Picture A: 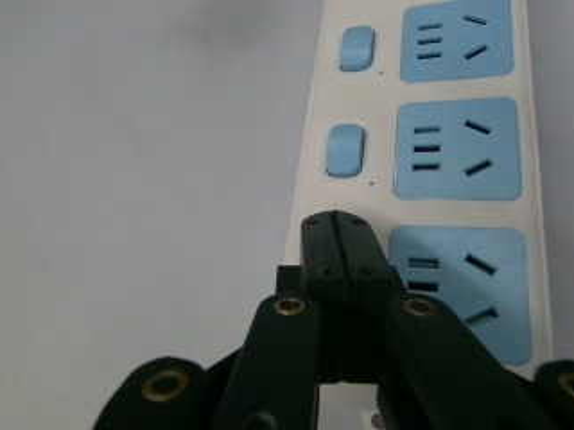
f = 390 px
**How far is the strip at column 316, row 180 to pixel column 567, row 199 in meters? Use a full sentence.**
Taking depth into account, the strip at column 316, row 180 and pixel column 567, row 199 are 0.083 meters apart.

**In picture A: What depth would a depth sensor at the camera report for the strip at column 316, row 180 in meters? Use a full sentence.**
From the lens, the strip at column 316, row 180 is about 0.125 meters away.

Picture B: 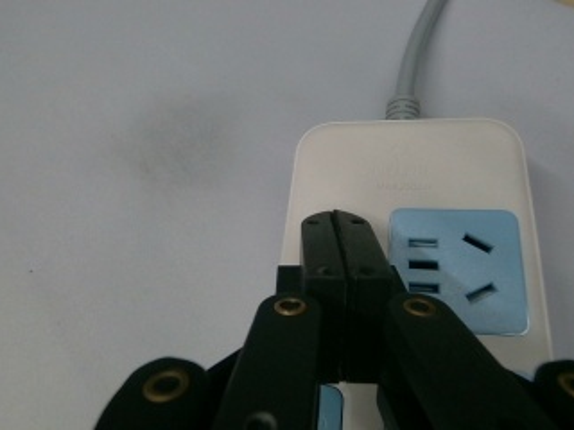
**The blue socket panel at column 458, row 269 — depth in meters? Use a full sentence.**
From the lens, the blue socket panel at column 458, row 269 is about 0.103 meters away.

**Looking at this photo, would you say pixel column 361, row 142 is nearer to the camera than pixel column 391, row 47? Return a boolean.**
true

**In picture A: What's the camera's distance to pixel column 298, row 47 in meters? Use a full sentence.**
The picture puts pixel column 298, row 47 at a depth of 0.186 meters.

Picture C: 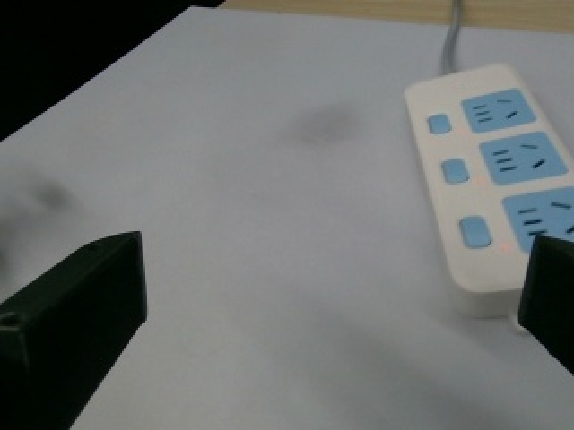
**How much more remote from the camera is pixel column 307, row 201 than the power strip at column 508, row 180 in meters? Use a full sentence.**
From the viewpoint, pixel column 307, row 201 is farther than the power strip at column 508, row 180 by approximately 0.075 meters.

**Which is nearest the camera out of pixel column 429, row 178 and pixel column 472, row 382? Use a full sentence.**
Between pixel column 429, row 178 and pixel column 472, row 382, the one more in the foreground is pixel column 472, row 382.

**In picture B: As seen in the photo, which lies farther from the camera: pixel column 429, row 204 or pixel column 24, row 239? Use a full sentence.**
In terms of distance to the camera, between pixel column 429, row 204 and pixel column 24, row 239 the larger belongs to pixel column 24, row 239.

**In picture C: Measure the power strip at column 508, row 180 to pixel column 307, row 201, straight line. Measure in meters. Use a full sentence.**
From the power strip at column 508, row 180 to pixel column 307, row 201 it is 0.124 meters.

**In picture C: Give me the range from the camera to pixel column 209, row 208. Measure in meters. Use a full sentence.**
The distance between the lens and pixel column 209, row 208 is 0.300 meters.

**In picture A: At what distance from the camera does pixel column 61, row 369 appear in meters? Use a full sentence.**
The picture puts pixel column 61, row 369 at a depth of 0.162 meters.

